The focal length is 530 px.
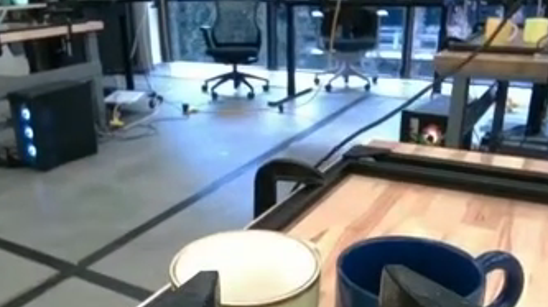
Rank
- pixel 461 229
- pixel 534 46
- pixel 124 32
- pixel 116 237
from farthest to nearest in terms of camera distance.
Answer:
pixel 124 32 > pixel 116 237 > pixel 534 46 > pixel 461 229

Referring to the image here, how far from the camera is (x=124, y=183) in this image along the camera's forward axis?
118.29 inches

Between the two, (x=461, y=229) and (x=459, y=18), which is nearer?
(x=461, y=229)

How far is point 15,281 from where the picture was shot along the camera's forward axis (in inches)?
79.06

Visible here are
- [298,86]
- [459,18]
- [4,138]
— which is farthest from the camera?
[298,86]

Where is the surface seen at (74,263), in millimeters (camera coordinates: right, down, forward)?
(-827, 457, 2137)

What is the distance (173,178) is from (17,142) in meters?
1.026

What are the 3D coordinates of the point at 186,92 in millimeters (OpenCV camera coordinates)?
(-826, -562, 5026)

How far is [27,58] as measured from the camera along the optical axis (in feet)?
10.753

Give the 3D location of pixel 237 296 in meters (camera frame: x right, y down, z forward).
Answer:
(-0.021, 0.081, 0.296)

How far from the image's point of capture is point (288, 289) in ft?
0.994

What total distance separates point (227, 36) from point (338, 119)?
146.4 centimetres

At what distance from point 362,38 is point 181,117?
63.88 inches

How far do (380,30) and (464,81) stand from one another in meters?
2.945

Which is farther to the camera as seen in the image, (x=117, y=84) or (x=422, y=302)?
(x=117, y=84)

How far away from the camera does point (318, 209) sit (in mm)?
698

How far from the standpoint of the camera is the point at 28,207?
2685mm

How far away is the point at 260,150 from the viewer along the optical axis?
11.569 feet

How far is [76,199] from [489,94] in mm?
2220

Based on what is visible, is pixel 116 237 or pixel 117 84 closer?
pixel 116 237

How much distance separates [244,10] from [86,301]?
355.4cm

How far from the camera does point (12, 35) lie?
2938 mm

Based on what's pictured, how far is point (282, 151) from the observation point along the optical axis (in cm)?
348.8
